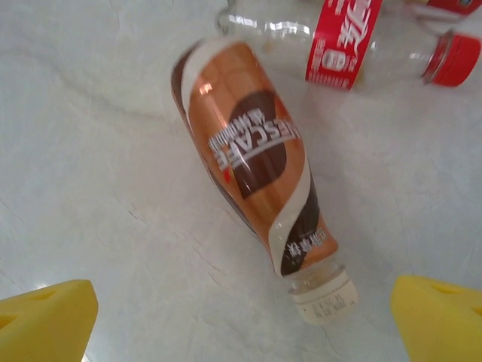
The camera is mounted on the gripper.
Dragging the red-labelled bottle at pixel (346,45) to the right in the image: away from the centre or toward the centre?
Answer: Away from the centre.
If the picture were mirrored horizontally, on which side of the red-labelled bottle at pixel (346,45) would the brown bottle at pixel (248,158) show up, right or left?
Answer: Right.
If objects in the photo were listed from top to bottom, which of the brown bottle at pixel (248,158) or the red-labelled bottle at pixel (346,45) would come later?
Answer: The brown bottle.
